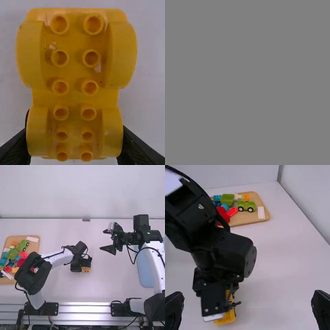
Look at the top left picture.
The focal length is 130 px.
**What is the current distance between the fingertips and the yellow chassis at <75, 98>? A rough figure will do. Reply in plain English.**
The gap is 0.03 m.

